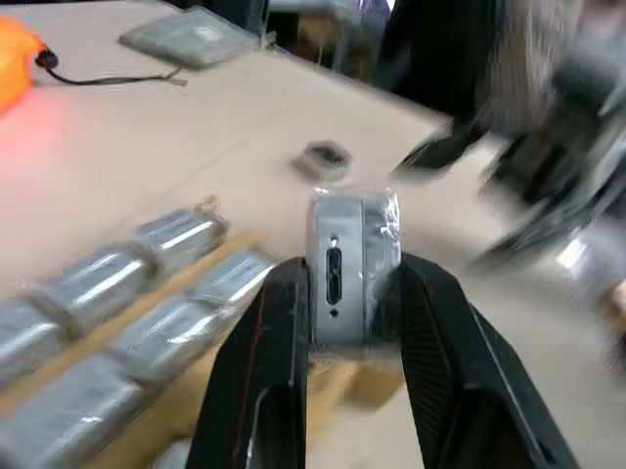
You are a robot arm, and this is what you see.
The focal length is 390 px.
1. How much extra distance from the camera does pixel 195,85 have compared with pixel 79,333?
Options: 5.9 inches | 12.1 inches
12.1 inches
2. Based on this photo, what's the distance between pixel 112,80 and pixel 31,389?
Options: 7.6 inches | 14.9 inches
14.9 inches
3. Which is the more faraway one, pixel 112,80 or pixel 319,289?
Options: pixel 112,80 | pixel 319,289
pixel 112,80
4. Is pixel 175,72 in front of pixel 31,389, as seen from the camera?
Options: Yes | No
No
